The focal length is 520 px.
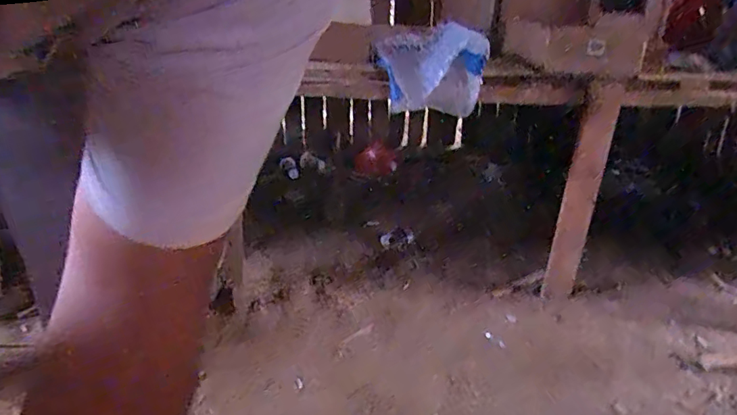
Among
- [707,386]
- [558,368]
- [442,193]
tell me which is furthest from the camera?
[442,193]

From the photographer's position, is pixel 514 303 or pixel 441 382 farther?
pixel 514 303

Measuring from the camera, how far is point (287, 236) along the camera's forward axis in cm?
151.5

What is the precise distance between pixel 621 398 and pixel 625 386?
38 mm

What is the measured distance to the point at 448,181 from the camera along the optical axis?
1.624 metres

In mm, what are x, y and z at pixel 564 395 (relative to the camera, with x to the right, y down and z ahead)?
(465, 444, 1234)

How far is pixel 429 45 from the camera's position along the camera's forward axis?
1.139 meters

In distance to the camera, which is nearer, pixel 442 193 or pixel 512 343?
pixel 512 343

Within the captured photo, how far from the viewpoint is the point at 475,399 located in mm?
1155

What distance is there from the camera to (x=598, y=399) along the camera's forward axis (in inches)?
46.44

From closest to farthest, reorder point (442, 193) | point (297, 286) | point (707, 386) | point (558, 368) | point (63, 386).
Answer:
point (63, 386) → point (707, 386) → point (558, 368) → point (297, 286) → point (442, 193)

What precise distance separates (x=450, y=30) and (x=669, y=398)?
0.918 meters

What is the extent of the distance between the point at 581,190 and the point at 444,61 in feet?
1.770

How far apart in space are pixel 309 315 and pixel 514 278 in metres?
0.565

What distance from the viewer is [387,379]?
124.8cm

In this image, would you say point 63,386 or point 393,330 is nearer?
point 63,386

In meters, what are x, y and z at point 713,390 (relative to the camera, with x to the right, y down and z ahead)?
(0.753, 0.399, 1.136)

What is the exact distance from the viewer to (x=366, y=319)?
1351 millimetres

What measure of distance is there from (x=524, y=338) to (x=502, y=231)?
30.5 cm

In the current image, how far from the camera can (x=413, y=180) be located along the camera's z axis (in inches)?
68.65

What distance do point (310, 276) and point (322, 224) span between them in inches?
6.93

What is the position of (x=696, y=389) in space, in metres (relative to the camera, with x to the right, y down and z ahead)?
(0.711, 0.395, 1.129)

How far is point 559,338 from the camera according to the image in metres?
1.309
